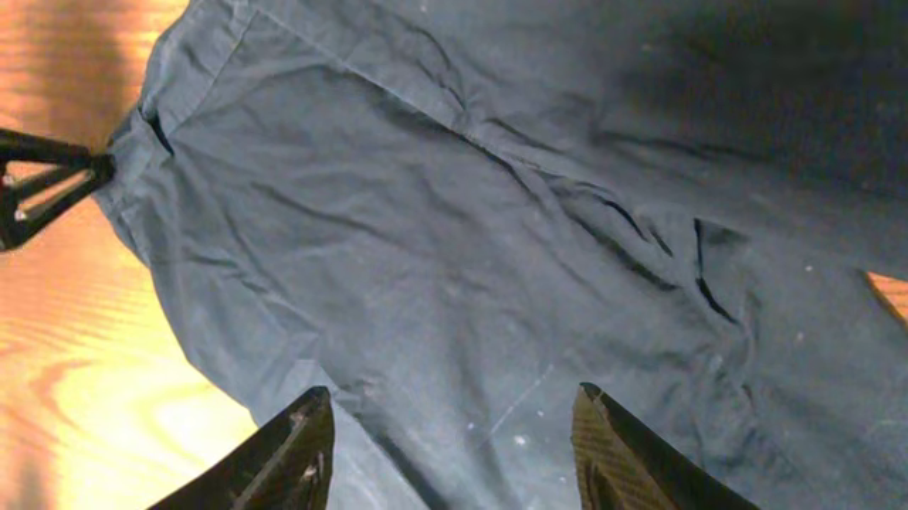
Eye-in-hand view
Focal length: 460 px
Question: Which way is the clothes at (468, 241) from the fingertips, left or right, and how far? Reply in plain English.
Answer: About 0.9cm right, I think.

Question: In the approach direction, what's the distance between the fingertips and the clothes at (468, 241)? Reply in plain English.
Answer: Roughly 16.0cm.

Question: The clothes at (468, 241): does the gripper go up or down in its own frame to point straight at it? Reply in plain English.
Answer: Move down.

